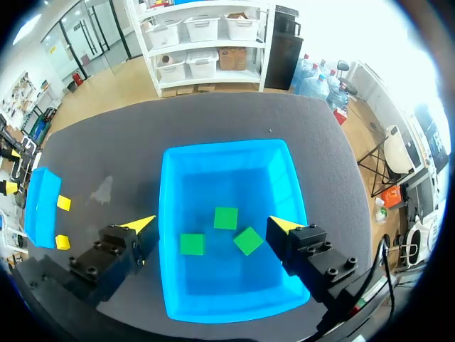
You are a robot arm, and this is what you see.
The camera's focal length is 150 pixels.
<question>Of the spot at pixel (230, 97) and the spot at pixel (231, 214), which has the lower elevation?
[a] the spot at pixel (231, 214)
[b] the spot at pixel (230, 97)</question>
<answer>b</answer>
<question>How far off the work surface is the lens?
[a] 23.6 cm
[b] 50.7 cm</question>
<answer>a</answer>
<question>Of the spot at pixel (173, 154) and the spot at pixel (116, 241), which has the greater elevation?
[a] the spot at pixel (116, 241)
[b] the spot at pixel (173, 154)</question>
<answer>a</answer>
